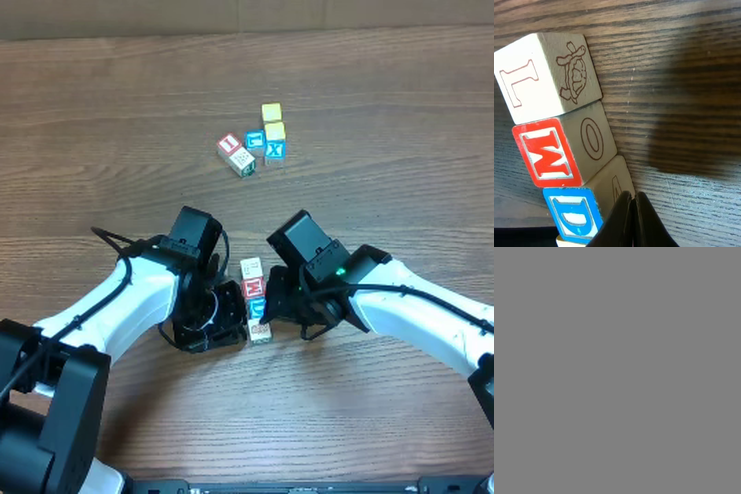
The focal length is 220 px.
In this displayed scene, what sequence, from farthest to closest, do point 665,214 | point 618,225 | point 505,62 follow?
point 665,214
point 505,62
point 618,225

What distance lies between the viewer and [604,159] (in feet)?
0.341

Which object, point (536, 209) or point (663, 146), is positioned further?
point (536, 209)

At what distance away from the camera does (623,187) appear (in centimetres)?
10.9

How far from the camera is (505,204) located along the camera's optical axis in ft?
0.606

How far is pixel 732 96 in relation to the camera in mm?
81

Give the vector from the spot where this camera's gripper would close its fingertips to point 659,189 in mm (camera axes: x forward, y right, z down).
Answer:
(16, 15, -1)

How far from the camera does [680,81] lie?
8.8 cm

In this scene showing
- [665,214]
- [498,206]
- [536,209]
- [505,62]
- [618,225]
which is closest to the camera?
[618,225]

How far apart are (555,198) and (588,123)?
3.7 centimetres

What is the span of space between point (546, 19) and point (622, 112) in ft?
0.193

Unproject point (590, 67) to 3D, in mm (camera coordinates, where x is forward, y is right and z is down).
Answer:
(102, -12, -25)

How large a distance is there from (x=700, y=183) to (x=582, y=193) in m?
0.053

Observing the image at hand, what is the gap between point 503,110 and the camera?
0.147m

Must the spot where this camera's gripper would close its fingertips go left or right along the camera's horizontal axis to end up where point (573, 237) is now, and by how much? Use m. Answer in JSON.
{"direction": "left", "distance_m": 0.027}

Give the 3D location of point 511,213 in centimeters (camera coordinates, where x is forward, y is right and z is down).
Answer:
(18.5, -8.5, 7.2)

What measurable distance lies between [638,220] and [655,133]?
0.043 metres

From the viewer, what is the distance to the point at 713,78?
82mm

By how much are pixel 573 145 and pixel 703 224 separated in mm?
73

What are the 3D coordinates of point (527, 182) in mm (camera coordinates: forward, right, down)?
(161, -63, 42)

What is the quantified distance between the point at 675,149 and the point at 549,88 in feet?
0.193

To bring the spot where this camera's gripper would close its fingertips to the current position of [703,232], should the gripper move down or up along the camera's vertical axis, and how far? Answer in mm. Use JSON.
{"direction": "down", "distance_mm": 19}

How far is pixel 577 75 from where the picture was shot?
0.305ft

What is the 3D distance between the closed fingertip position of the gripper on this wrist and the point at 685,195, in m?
0.028

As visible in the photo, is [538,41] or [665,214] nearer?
[538,41]

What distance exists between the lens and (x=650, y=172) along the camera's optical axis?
0.110 metres

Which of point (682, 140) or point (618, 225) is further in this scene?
point (682, 140)
